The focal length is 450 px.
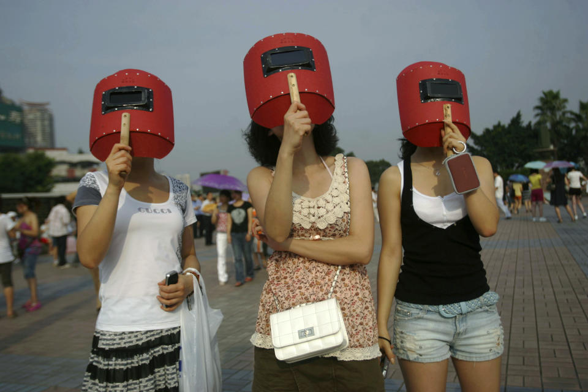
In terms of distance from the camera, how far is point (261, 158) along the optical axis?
7.12 feet

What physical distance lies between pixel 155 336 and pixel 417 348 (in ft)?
3.96

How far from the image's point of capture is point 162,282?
2.11 meters

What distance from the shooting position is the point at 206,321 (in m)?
2.25

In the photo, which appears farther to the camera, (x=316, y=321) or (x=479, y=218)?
(x=479, y=218)

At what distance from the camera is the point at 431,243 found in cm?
218

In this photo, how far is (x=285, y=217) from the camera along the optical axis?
1.75 m

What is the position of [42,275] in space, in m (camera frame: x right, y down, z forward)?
(-6.82, 2.17, 12.31)

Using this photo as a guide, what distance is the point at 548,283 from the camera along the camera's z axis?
709cm

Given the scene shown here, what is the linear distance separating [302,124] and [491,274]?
7520mm

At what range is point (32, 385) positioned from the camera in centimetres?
455

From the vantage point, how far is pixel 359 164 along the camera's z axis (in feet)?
6.65

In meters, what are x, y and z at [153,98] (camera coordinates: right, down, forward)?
(-0.62, -0.43, 2.01)

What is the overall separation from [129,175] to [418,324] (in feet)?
5.12

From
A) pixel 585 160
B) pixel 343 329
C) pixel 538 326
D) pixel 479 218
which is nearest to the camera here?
pixel 343 329

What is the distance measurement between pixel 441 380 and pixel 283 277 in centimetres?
92

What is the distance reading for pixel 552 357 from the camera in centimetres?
419

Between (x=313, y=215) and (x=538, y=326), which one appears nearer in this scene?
(x=313, y=215)

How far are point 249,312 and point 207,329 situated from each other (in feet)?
15.8

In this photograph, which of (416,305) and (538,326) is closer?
(416,305)

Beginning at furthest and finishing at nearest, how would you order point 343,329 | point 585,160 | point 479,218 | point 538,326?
1. point 585,160
2. point 538,326
3. point 479,218
4. point 343,329

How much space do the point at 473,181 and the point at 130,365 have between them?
1.71m

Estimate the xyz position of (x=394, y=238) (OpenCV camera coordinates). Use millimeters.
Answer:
(495, 211, 2246)
